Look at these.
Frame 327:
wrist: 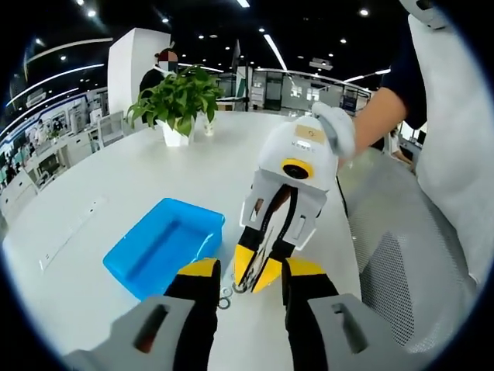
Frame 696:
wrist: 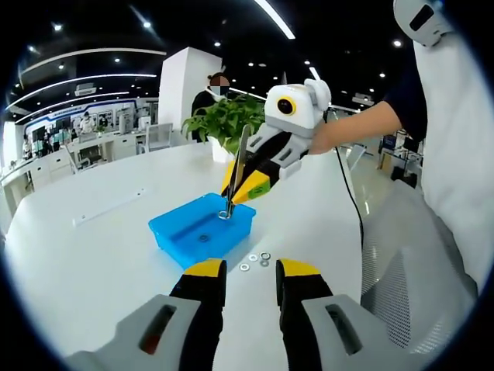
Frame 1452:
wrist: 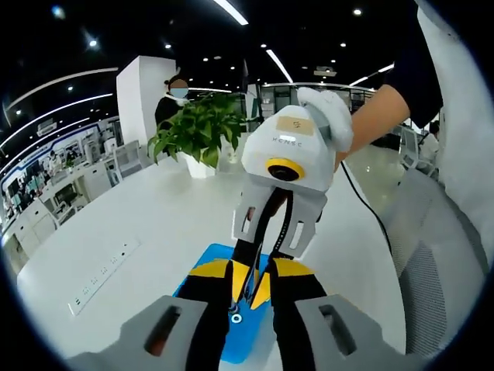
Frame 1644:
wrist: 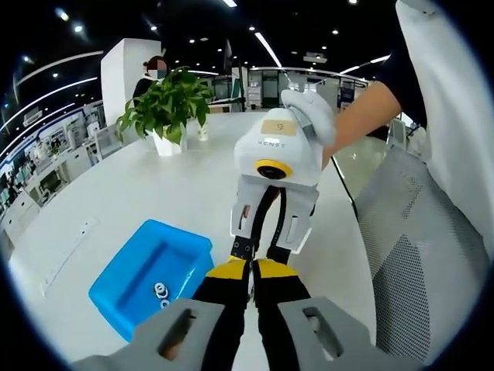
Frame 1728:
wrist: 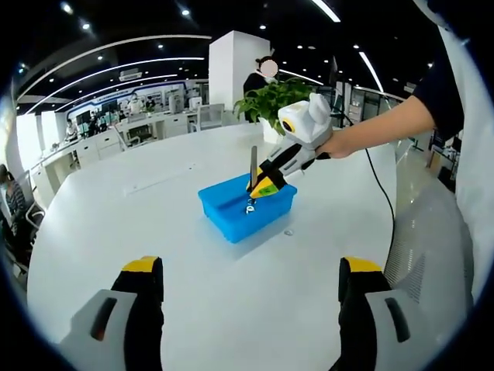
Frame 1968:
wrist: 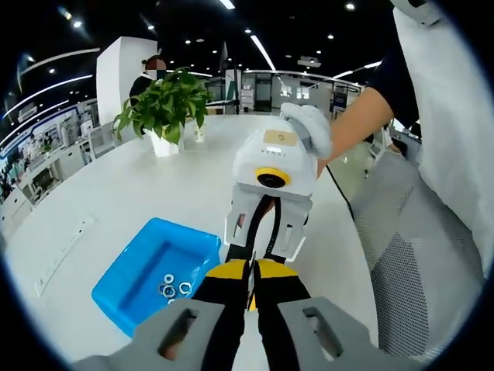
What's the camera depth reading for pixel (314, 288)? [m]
0.18 m
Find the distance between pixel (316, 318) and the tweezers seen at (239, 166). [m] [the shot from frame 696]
0.17 m
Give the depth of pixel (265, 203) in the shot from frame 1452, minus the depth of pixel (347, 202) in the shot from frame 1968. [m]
-0.19 m
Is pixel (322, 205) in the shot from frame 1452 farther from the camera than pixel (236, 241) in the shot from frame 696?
no
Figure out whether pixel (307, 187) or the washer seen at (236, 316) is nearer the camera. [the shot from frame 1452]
pixel (307, 187)
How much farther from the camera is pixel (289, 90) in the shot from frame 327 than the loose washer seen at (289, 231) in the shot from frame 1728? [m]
4.68 m
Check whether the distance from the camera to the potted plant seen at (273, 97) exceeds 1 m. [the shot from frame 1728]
no
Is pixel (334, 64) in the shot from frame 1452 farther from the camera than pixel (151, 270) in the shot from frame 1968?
yes
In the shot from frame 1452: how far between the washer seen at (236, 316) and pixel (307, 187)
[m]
0.20 m
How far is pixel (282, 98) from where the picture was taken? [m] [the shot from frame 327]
5.17 m
